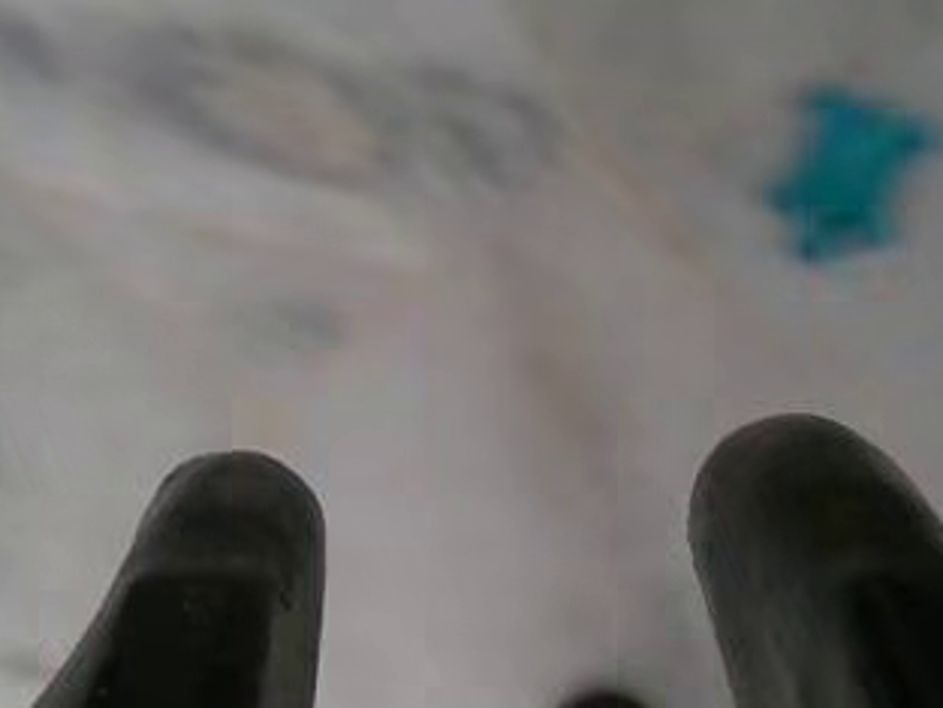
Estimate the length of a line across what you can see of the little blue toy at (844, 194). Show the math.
True size: about 8.9 cm
Edge pixels: (817, 262), (881, 102)
Size in the image = sqrt((881 - 817)^2 + (262 - 102)^2) = 172 px
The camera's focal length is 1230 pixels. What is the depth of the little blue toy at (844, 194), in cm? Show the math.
Depth = focal length * true size / size in the image = 1230 * 8.9 / 172 = 63.6 cm
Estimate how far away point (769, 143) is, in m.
0.636
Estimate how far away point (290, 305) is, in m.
0.666
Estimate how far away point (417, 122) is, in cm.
66.6
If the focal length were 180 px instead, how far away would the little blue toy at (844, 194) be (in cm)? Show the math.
Depth = focal length * true size / size in the image = 180 * 8.9 / 172 = 9.3 cm
